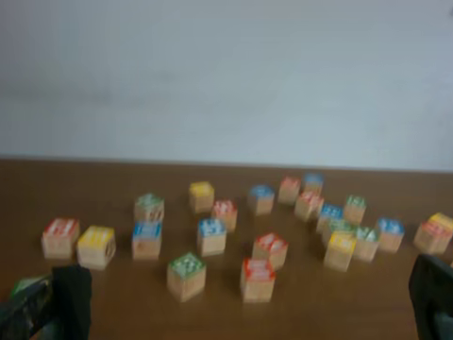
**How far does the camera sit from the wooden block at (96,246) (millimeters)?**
339

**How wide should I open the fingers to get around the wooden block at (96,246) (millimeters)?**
43

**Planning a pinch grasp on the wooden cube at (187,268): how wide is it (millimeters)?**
45

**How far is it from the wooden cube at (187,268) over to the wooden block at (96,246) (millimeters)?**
107

